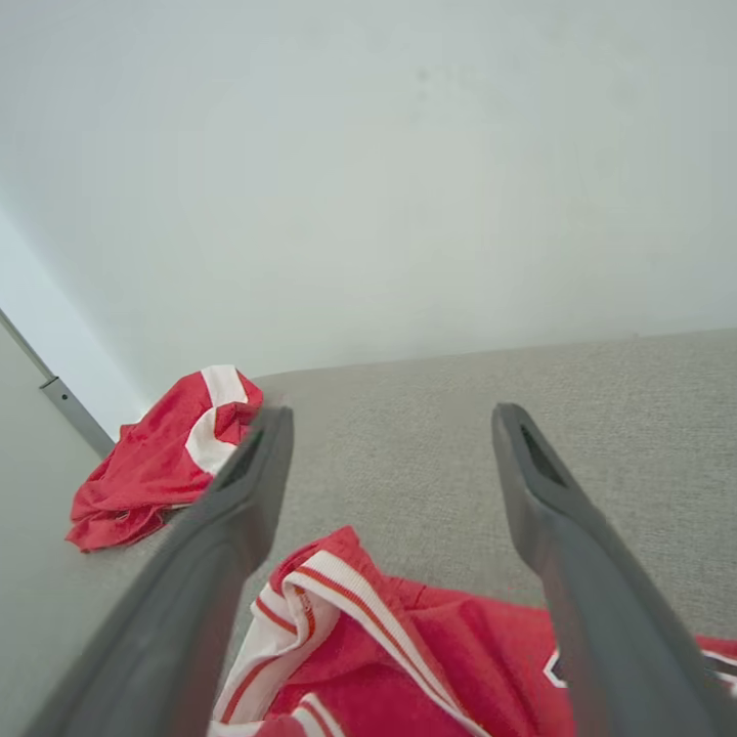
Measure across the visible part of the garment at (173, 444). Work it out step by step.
Physical span: about 22.8 cm
Opposite edges: (95, 548), (232, 367)
Apparent span = sqrt((232 - 95)^2 + (548 - 367)^2) = 227 px
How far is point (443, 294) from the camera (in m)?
0.656
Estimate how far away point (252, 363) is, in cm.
92.3
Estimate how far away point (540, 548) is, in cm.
8.2
